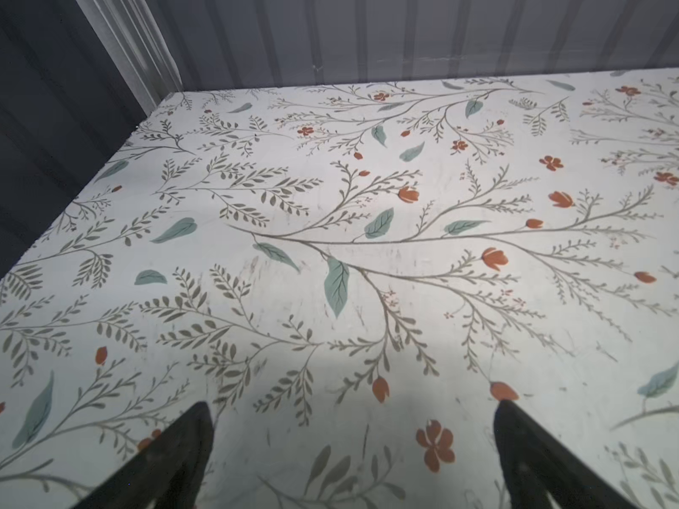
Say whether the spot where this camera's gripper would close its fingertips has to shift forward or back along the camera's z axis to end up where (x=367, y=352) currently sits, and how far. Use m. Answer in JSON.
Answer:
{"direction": "forward", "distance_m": 0.056}

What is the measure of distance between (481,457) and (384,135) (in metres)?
0.236

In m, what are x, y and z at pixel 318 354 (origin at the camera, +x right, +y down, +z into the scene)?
(-0.010, 0.050, 0.152)

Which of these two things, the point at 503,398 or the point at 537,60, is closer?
the point at 503,398

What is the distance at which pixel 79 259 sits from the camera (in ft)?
0.700

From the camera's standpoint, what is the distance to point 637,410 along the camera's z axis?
0.395ft

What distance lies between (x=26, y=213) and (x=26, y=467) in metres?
0.220

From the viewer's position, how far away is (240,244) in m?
0.205

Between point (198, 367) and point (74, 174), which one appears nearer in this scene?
point (198, 367)

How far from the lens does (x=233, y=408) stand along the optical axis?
0.467ft

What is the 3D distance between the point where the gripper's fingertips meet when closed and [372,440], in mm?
44

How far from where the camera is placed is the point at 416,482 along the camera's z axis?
0.117 meters

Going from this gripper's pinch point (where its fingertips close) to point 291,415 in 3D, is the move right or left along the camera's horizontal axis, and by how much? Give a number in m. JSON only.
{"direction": "left", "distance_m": 0.026}

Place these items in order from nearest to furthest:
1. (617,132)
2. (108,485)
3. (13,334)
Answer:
(108,485)
(13,334)
(617,132)

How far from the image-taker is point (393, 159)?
0.796ft

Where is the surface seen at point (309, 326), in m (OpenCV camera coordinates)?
(-0.017, 0.038, 0.163)

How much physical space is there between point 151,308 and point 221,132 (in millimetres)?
187

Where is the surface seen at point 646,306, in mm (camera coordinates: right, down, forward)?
(164, 26, 146)

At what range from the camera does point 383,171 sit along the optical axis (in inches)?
9.21

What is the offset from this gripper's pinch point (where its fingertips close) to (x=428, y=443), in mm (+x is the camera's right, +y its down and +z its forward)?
(36, 27, 30)

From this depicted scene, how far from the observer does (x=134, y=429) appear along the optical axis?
0.142m

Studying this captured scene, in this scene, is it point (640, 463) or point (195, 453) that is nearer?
point (195, 453)

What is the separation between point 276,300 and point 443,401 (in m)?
0.104

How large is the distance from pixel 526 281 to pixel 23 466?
0.267 metres

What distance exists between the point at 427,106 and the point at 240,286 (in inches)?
9.50

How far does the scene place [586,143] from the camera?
0.747 ft

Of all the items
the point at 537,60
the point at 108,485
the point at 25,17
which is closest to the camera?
the point at 108,485
